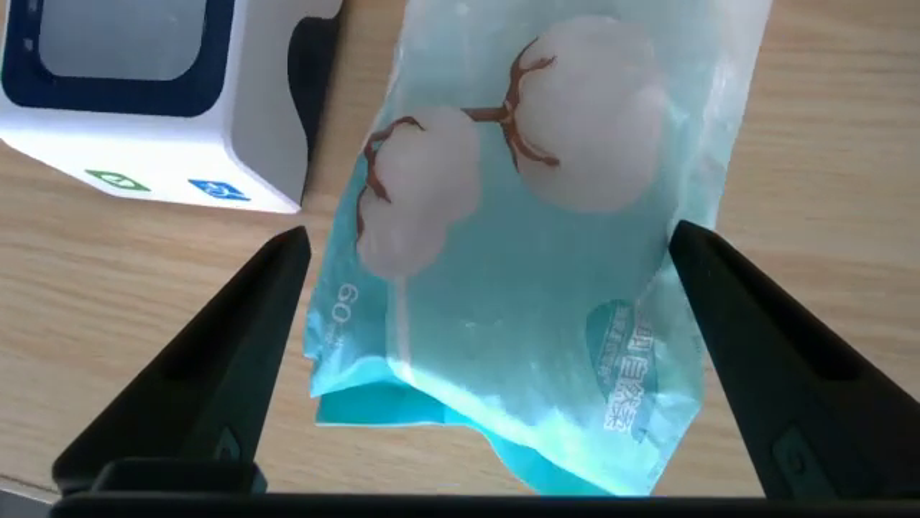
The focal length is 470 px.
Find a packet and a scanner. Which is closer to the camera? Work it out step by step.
Packet: at (532, 259), depth ≈ 11.7 cm
Scanner: at (130, 87), depth ≈ 14.3 cm
Compare the depths: 11.7 < 14.3
Answer: packet
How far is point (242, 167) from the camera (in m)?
0.152
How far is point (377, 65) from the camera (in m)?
0.198
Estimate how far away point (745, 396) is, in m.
0.089
